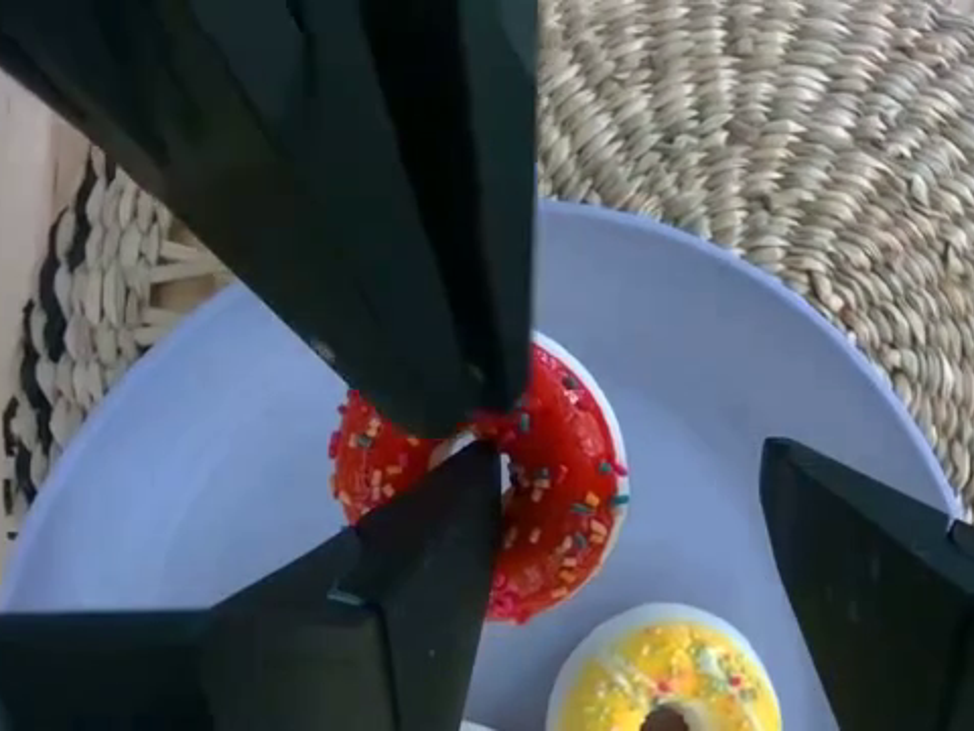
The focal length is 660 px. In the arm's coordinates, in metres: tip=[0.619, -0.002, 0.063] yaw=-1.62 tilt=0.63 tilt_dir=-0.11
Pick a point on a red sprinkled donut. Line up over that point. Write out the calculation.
Red sprinkled donut: pixel (554, 498)
Spot straight below the gripper: (646, 473)
Offset right in the picture ≈ -0.016 m
Offset up in the picture ≈ -0.005 m
Picture right, in the arm's axes = (cos(yaw), sin(yaw)) = (cos(-1.62), sin(-1.62)) = (-0.049, -0.999)
Picture up, in the arm's axes = (-sin(yaw), cos(yaw)) = (0.999, -0.049)
Move = offset right × picture right + offset up × picture up = -0.016 × (-0.049, -0.999) + (-0.005) × (0.999, -0.049) = (-0.004, 0.016) m
Target = tip + move = (0.619, -0.002) + (-0.004, 0.016) = (0.615, 0.014) m
Length of the move = √((-0.004)² + 0.016²) = 0.016 m
Lined up before moving (within 0.02 m)? 0.016 < 0.02, so yes
